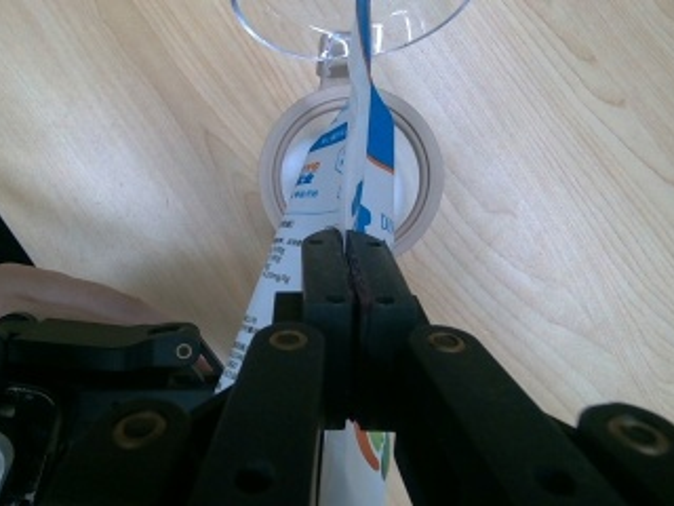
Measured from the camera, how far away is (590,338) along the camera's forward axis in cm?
30.0

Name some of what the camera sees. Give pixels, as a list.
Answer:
- pouch [363, 159]

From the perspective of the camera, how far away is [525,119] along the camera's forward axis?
293 mm

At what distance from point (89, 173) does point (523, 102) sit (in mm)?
276

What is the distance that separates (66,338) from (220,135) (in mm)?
180

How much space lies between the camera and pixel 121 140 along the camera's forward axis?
0.279m

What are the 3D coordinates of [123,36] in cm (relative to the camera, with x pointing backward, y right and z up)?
(-27.7, -13.5, 13.6)

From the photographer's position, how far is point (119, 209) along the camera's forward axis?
28.0 centimetres

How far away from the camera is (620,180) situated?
29.8cm

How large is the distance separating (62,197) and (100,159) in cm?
3.4

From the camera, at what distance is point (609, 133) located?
0.297 metres

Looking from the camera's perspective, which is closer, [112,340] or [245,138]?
[112,340]

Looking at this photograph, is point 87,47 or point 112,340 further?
point 87,47

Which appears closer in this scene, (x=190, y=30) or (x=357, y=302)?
(x=357, y=302)

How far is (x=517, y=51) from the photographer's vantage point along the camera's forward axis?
0.292 meters

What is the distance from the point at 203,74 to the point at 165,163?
60 millimetres

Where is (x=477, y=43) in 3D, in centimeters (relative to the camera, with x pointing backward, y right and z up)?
(-29.0, 8.6, 13.0)

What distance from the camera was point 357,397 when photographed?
0.086 metres
